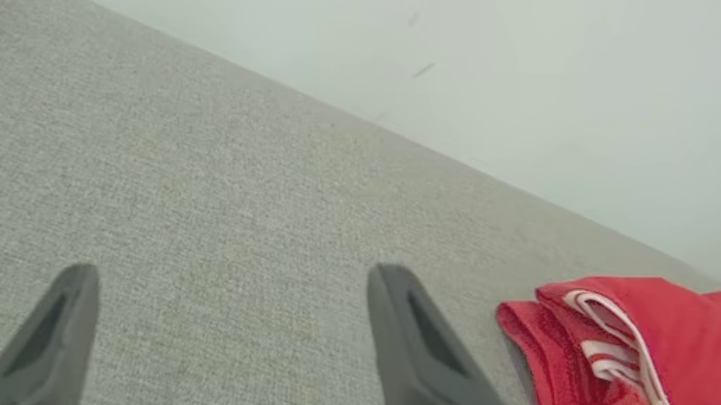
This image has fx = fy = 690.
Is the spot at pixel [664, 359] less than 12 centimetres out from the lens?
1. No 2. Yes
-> 1
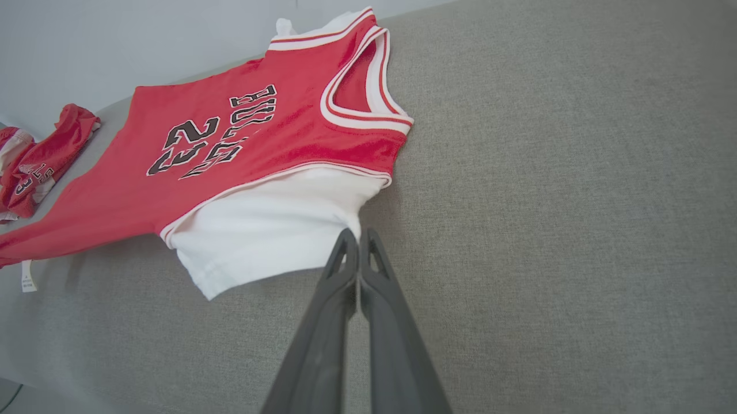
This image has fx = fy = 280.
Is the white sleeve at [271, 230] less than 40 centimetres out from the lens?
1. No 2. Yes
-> 2
